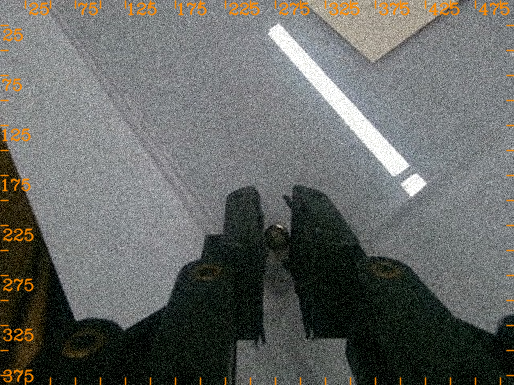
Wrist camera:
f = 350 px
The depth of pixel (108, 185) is 13.4 centimetres.
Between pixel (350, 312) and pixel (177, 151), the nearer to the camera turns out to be pixel (350, 312).
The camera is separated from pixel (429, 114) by 13.7 centimetres.
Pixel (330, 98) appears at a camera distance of 14.2 centimetres.
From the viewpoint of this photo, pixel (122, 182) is 13.4 centimetres away.
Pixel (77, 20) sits 16.8 centimetres from the camera.
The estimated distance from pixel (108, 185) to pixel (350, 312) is 10.2 centimetres.
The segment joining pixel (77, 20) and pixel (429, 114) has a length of 16.8 centimetres.
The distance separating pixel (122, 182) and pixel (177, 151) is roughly 2.5 centimetres.
